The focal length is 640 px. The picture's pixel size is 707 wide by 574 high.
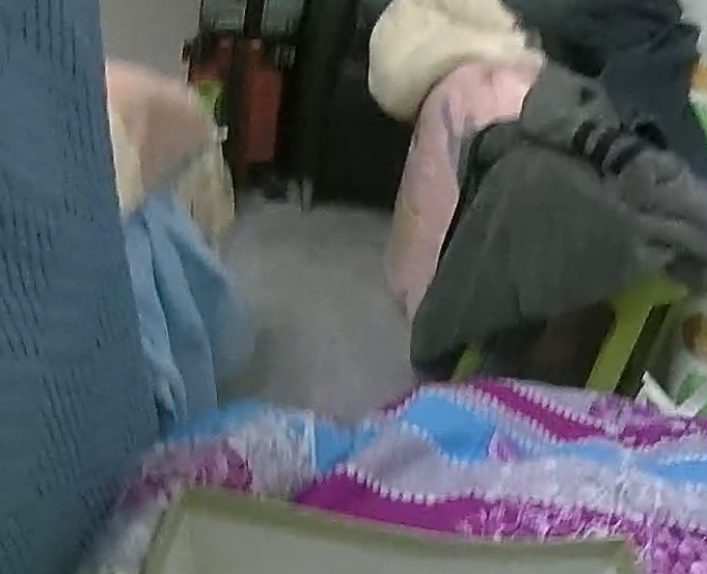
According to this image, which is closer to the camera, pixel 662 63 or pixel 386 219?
pixel 662 63

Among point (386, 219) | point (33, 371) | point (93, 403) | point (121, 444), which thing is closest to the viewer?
point (33, 371)

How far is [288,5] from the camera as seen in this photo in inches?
57.75

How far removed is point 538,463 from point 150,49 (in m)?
2.031

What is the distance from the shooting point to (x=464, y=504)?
420mm

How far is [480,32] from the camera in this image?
113.8 centimetres

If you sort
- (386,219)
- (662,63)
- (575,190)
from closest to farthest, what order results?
(575,190)
(662,63)
(386,219)

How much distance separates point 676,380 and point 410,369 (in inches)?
20.16

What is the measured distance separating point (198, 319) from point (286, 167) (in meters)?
1.188

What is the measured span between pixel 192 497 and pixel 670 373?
0.895 m

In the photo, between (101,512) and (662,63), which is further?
(662,63)

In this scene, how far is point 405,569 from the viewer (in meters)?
0.314

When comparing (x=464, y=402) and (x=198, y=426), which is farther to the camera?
(x=464, y=402)

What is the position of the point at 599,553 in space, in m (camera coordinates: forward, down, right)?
(0.299, 0.138, 0.130)

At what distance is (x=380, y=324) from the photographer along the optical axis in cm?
135.6

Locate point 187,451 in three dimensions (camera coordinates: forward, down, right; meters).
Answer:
(0.363, 0.094, -0.100)

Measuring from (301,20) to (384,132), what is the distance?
0.356m

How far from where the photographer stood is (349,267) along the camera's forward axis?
4.996 ft

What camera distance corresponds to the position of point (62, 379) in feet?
0.885

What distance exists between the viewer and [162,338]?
0.455 metres

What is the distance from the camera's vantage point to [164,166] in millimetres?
479

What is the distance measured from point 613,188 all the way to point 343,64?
0.866 m

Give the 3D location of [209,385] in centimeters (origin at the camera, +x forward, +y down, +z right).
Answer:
(60.3, 9.1, -14.0)
